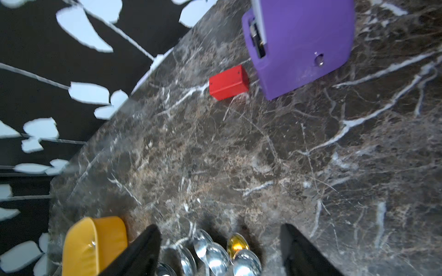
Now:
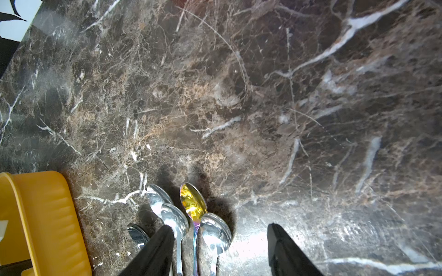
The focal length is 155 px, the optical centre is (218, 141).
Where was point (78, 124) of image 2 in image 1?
[141, 179]
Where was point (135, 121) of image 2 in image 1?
[189, 179]
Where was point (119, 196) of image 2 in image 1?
[170, 242]
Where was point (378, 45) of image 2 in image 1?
[367, 138]
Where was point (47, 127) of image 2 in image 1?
[115, 180]
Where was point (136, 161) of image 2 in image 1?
[187, 211]
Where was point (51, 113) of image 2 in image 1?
[121, 169]
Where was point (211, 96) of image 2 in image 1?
[249, 165]
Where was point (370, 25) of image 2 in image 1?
[358, 125]
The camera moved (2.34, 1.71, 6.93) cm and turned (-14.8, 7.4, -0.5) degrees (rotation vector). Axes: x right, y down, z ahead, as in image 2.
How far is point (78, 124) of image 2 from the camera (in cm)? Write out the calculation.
In image 1: (141, 179)
Lens distortion: small
With the camera's turn undone = (141, 179) rotated by (14.8, -7.4, 0.5) degrees = (117, 139)
Disparity in x = 117 - 78 = 39 px
Pixels from centre = 117 - 218 = -101 px
Depth = (focal length * move right - pixels from centre * move ahead) / disparity = (155 * 2.34 - (-101) * 6.93) / 39 = (362.7 - (-699.93)) / 39 = 1062.63 / 39 = 27.2 cm
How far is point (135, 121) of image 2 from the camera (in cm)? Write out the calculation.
In image 1: (189, 179)
Lens distortion: small
With the camera's turn undone = (189, 179) rotated by (14.8, -7.4, 0.5) degrees = (169, 138)
Disparity in x = 169 - 135 = 34 px
Pixels from centre = 169 - 218 = -49 px
Depth = (focal length * move right - pixels from centre * move ahead) / disparity = (155 * 2.34 - (-49) * 6.93) / 34 = (362.7 - (-339.57)) / 34 = 702.27 / 34 = 20.7 cm
